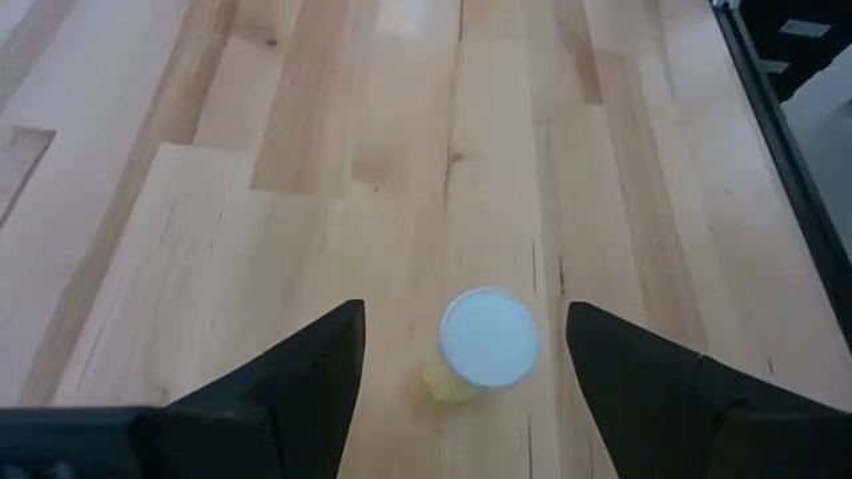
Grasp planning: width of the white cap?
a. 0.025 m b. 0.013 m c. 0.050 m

a

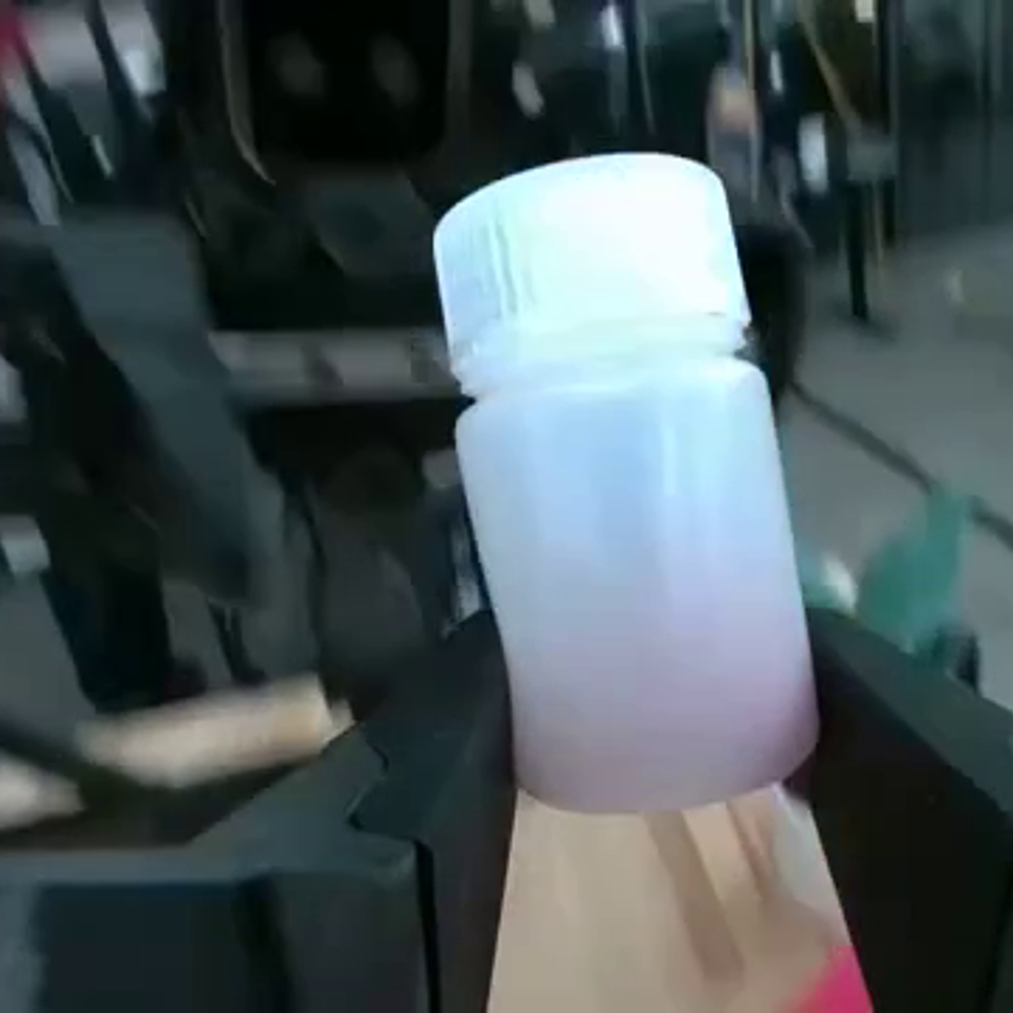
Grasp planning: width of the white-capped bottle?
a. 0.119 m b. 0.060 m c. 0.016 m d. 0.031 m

d

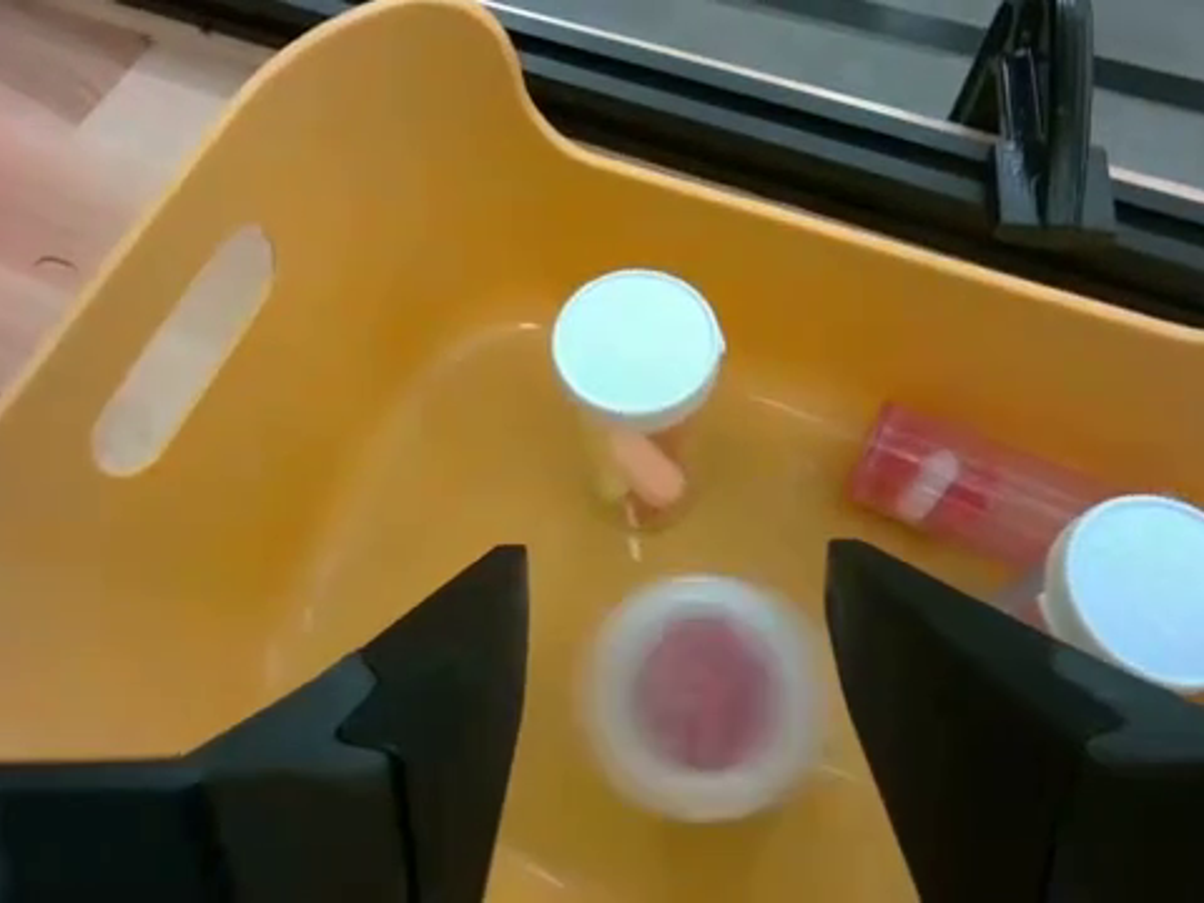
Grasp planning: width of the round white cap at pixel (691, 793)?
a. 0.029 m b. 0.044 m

b

